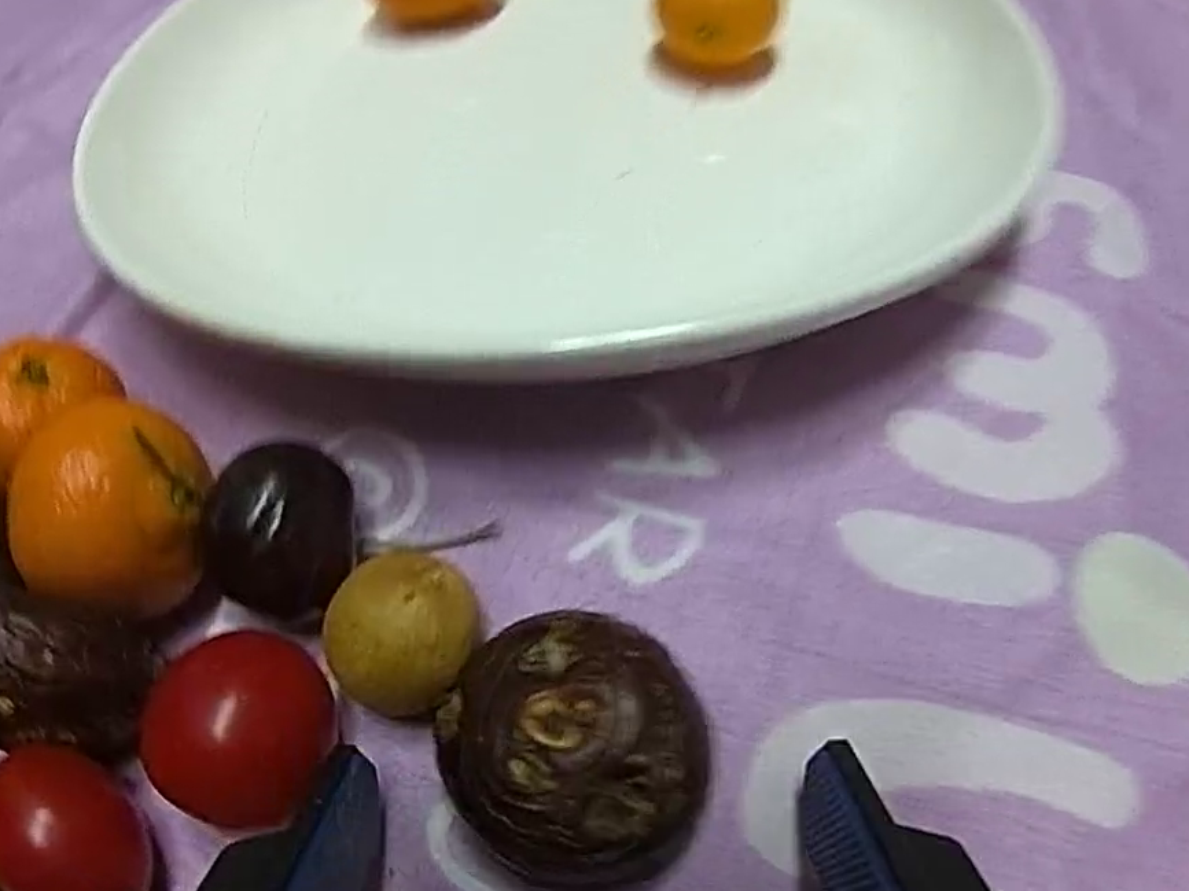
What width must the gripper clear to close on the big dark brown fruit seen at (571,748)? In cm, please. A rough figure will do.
4 cm.
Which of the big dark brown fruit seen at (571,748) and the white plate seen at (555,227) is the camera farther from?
The white plate.
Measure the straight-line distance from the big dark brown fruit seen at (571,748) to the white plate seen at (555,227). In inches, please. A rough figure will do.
5 in.
